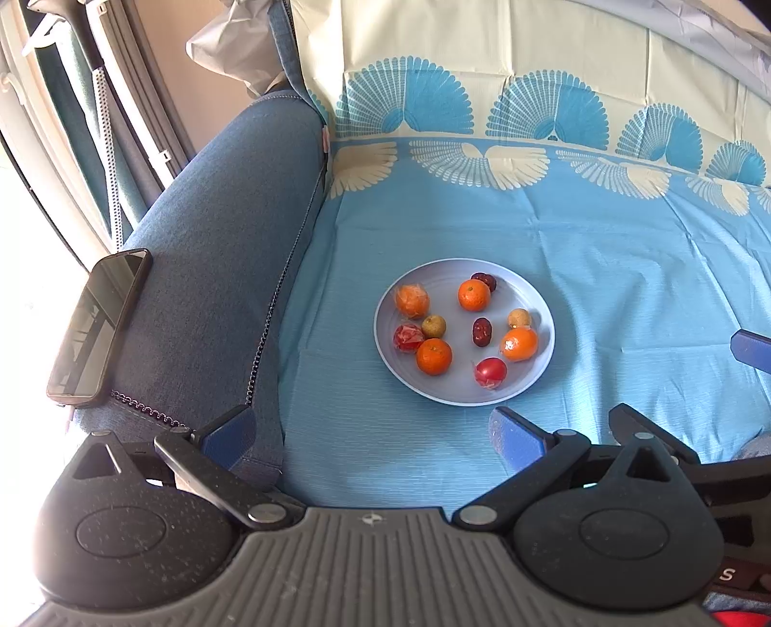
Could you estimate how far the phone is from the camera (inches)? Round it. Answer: 9 inches
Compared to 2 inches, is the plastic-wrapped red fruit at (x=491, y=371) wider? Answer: No
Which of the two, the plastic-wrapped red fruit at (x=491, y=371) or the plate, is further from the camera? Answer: The plate
